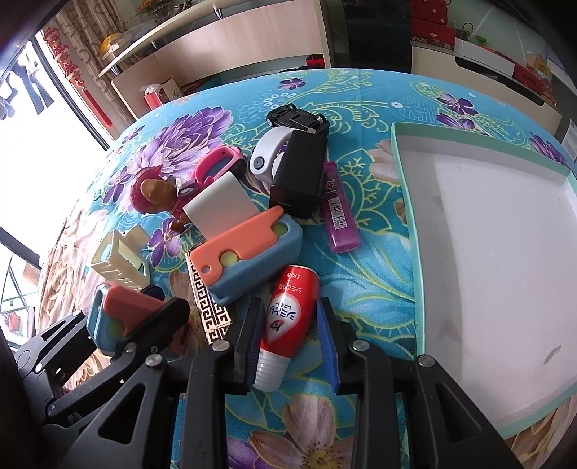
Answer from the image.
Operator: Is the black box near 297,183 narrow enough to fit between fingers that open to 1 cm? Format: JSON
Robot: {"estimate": false}
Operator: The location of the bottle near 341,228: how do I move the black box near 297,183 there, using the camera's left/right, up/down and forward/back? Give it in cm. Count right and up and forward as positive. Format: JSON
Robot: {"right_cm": 2.9, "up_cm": -2.6, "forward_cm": 1.4}
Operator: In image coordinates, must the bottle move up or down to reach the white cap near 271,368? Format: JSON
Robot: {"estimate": "down"}
